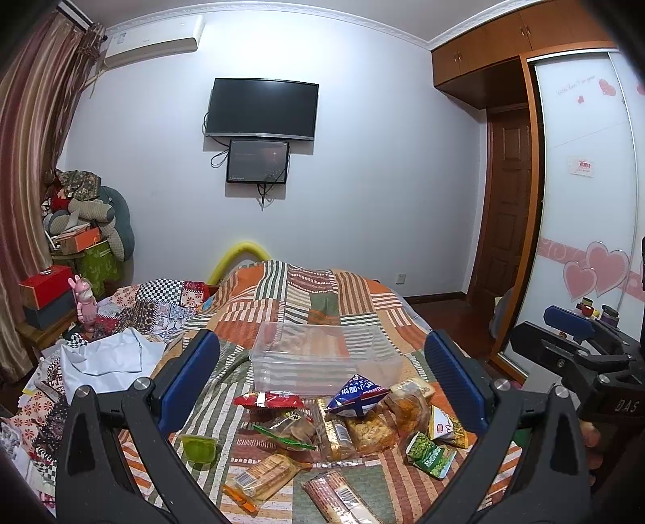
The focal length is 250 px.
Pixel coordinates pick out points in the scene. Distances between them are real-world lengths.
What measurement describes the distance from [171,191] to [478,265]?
2.734 m

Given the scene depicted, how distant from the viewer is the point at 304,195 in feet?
5.527

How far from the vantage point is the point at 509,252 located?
5.756 ft

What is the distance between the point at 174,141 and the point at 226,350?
5.106 ft

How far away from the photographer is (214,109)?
1.291 metres

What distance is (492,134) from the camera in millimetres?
1792

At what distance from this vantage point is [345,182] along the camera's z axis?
5.692 feet

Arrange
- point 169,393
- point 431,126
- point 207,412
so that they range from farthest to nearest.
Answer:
point 431,126 → point 207,412 → point 169,393

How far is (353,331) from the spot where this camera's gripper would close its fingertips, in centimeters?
42.3

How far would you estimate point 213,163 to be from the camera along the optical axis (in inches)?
57.30

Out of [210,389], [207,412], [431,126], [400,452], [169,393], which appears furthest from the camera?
[431,126]

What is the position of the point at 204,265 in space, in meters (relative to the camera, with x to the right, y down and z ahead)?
(-0.847, 0.034, 1.623)

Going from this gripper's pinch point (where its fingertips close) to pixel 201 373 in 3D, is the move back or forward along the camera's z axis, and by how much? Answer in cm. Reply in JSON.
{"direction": "back", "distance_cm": 4.1}

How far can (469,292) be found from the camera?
2244 millimetres

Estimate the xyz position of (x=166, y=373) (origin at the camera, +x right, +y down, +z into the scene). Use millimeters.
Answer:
(-59, 43, 73)

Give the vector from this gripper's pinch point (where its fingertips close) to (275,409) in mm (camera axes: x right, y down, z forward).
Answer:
(-66, 172, 166)

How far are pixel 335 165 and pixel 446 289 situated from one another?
65.27 inches

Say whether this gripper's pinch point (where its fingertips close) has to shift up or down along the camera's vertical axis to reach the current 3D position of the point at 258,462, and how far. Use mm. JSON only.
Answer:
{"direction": "down", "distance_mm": 225}

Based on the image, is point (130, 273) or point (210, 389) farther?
point (130, 273)

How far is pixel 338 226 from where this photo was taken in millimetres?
1818

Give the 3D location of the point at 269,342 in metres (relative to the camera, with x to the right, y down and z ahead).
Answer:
(-0.120, 0.182, 0.525)

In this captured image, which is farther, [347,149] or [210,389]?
[347,149]

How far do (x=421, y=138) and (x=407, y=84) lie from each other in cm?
50.4

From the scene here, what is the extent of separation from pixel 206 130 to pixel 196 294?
1.056 meters

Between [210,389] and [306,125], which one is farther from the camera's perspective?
[306,125]

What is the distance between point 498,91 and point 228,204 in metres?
2.392

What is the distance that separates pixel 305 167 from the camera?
163.0cm
